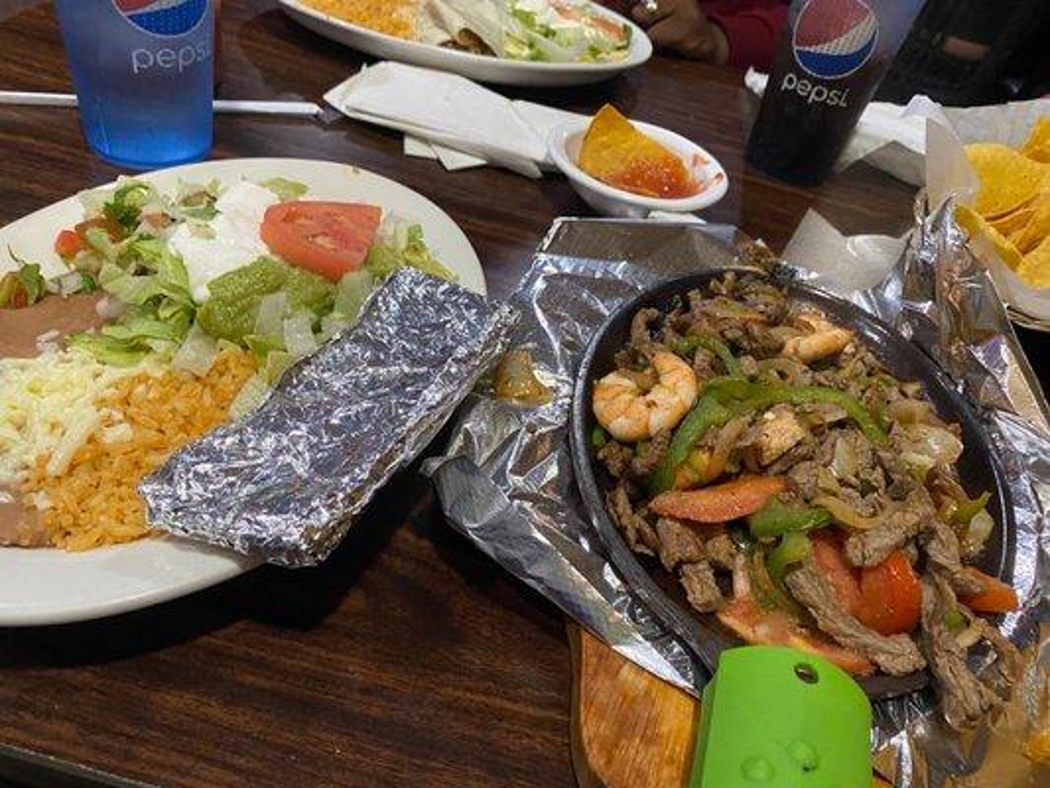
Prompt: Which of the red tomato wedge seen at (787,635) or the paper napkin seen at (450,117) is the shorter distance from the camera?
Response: red tomato wedge

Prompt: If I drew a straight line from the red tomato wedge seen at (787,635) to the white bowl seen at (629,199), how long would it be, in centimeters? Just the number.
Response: 29.8

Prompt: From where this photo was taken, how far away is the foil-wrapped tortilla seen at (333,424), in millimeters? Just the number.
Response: 513

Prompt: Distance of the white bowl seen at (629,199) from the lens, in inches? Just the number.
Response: 28.8

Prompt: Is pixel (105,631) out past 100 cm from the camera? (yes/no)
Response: No

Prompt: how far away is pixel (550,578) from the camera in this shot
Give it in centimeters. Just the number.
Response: 53.0

